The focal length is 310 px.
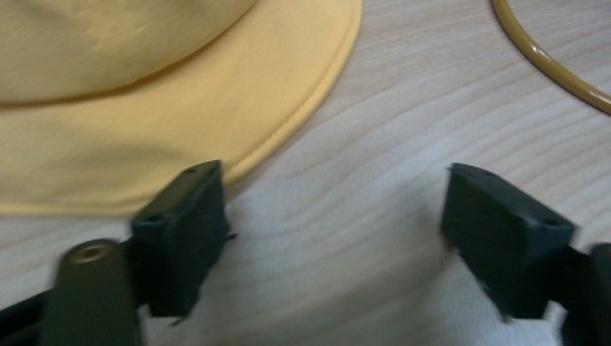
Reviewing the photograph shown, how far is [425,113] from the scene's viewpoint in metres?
0.127

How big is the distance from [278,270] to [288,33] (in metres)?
0.093

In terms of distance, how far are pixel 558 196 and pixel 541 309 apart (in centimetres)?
6.4

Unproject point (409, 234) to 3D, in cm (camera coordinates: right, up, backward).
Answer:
(3.5, -2.0, -10.4)

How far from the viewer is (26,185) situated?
0.106 m

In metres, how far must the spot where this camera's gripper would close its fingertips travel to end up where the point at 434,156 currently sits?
0.042

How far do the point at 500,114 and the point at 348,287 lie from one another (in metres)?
0.094

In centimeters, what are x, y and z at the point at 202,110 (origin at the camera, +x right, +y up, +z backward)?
(-3.8, 2.3, -11.5)

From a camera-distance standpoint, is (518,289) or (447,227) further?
(447,227)

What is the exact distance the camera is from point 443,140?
0.121 m

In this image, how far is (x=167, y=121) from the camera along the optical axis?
0.370 feet

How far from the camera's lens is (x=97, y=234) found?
103mm

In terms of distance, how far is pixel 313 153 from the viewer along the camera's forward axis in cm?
11.8

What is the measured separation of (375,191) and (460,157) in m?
0.036

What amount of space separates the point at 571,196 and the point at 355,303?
8.7 cm

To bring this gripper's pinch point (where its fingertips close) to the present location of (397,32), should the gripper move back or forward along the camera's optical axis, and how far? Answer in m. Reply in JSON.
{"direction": "forward", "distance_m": 0.035}

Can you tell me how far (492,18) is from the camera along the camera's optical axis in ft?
0.503

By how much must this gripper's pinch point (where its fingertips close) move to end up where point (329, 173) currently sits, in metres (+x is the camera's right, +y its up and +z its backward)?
(-0.001, 0.007, -0.001)

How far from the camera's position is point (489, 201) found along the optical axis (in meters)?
0.071

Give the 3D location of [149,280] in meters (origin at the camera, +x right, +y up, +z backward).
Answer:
(-0.033, -0.023, -0.066)

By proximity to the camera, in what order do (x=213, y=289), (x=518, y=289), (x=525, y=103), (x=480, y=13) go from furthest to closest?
(x=480, y=13) > (x=525, y=103) > (x=213, y=289) > (x=518, y=289)

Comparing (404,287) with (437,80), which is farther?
(437,80)

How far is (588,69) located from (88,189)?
8.21 inches

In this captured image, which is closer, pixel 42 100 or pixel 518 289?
pixel 518 289

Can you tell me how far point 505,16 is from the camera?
15.1 centimetres

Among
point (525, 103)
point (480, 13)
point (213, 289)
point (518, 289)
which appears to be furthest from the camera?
point (480, 13)

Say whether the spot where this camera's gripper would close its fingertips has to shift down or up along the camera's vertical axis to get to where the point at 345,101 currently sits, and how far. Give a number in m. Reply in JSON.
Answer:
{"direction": "up", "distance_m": 0.037}
